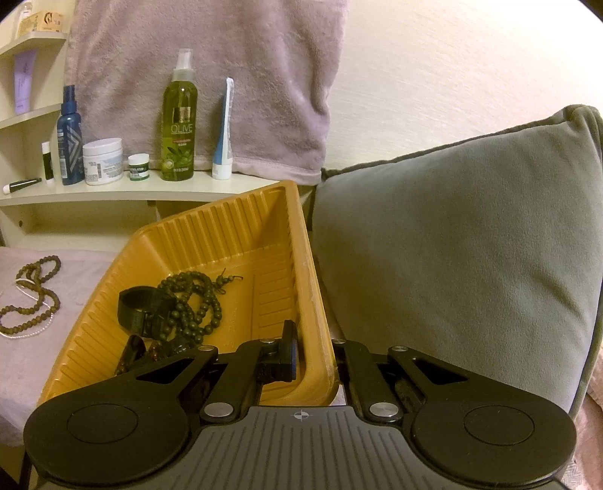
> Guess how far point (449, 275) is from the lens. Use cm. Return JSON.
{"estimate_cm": 18.3}
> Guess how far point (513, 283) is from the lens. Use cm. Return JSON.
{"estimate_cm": 14.7}
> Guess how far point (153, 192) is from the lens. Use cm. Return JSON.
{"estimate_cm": 31.2}
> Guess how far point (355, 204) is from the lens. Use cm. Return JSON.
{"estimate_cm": 29.1}
